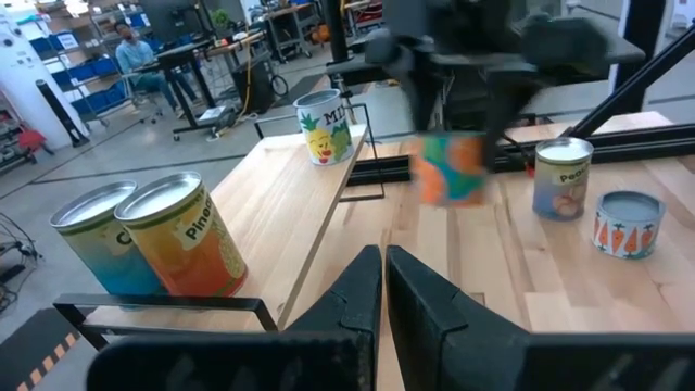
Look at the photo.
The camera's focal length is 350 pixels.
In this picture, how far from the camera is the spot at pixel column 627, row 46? Roughly 84.4 cm.
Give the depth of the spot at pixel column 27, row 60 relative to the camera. Roughly 435.6 cm.
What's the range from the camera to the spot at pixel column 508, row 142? Roughly 67.3 cm.
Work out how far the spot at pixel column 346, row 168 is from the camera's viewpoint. Roughly 45.7 cm.
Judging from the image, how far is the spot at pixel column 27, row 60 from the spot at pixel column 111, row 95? Roughly 91.0 cm.
